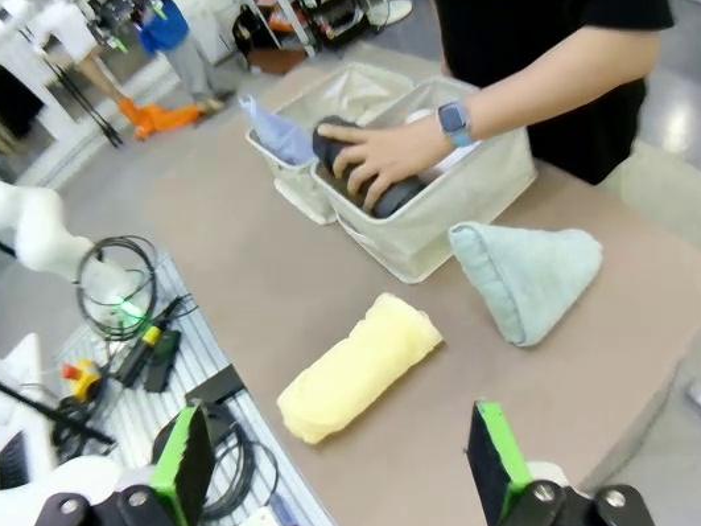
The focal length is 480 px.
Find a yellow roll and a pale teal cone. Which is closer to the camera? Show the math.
Yellow roll: at (358, 366), depth: about 58.3 cm
Pale teal cone: at (523, 278), depth: about 50.0 cm
Compare the depths: 50.0 < 58.3
Closer: pale teal cone
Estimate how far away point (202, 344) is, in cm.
101.7
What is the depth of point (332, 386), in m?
0.578
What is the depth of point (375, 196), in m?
0.609
